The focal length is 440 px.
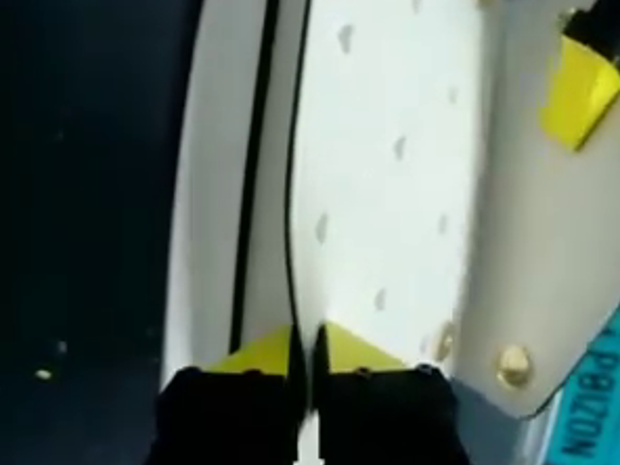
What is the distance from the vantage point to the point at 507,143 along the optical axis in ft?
0.564

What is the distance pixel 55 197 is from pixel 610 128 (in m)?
0.182

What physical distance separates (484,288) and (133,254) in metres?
0.137

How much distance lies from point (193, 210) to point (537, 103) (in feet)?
0.459

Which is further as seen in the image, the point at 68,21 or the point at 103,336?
the point at 103,336

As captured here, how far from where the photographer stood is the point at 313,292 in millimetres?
112

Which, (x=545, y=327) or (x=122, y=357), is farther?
(x=545, y=327)

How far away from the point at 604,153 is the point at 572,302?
55 mm

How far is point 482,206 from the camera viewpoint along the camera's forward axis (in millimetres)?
180

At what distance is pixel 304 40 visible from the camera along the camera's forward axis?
0.313 feet

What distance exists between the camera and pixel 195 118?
0.132 metres

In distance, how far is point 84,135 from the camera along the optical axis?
108mm

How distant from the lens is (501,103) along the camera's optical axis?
0.175 meters

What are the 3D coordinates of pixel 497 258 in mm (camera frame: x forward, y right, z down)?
(173, 77, 13)

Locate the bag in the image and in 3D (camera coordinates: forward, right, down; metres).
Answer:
[394, 86], at (0.123, 0.025, -0.042)

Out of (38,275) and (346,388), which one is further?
(38,275)

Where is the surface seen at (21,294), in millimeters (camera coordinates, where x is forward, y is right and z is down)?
(100, -75, 19)

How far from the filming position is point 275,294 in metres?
0.115
